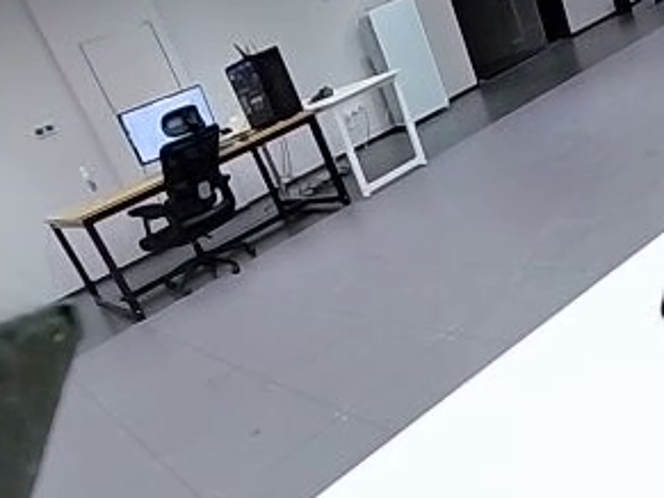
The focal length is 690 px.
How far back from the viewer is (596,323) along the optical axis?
59.5cm

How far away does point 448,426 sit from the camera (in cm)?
52.7

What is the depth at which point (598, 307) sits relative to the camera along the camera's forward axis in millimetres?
618

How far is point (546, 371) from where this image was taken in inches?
21.79
